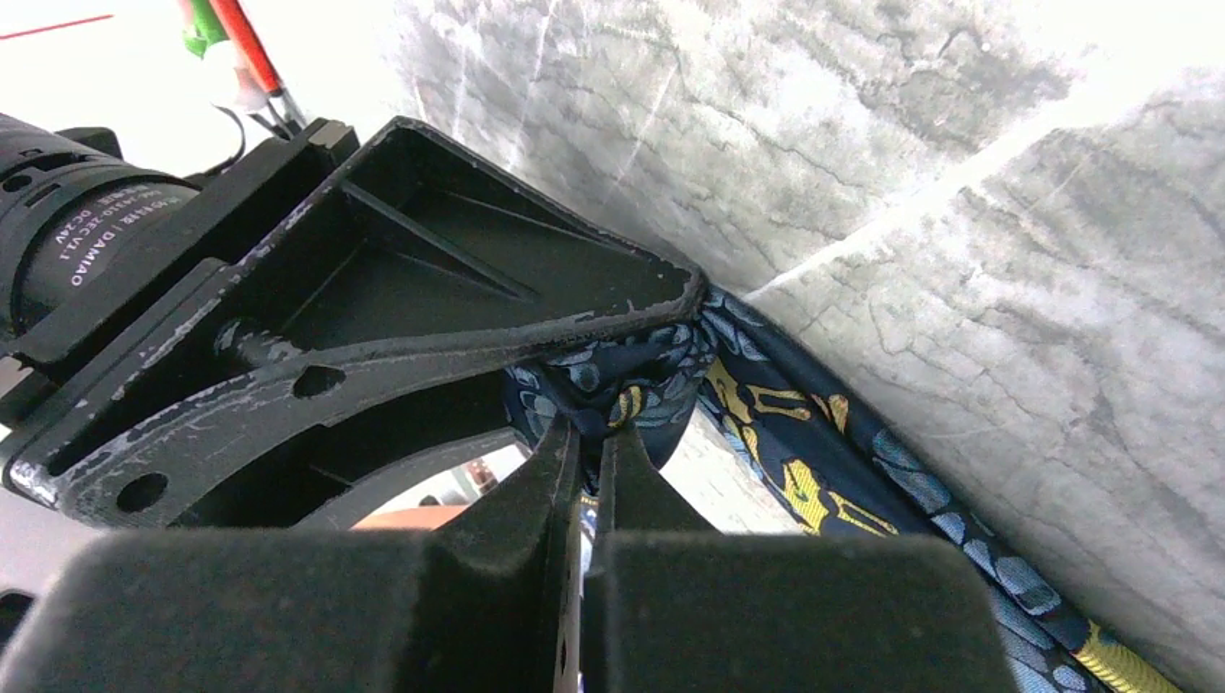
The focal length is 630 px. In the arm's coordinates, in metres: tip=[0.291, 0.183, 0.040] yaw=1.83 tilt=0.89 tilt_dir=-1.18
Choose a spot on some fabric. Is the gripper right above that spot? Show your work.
Fabric: pixel (725, 364)
Spot straight below the gripper: (706, 346)
Error right in the image ≈ 0.012 m
Error up in the image ≈ 0.012 m (measured in the arm's xy plane; from this camera angle, the point appears below the landing spot)
Image right, in the arm's axes = (cos(yaw), sin(yaw)) = (cos(1.83), sin(1.83)) = (-0.256, 0.967)
Image up, in the arm's axes = (-sin(yaw), cos(yaw)) = (-0.967, -0.256)
Move = error right × image right + error up × image up = 0.012 × (-0.256, 0.967) + 0.012 × (-0.967, -0.256) = (-0.015, 0.009) m
New position = tip + move = (0.291, 0.183) + (-0.015, 0.009) = (0.276, 0.192) m
Length of the move = √((-0.015)² + 0.009²) = 0.017 m
Lined up (within 0.02 m)? 0.017 < 0.02, so yes
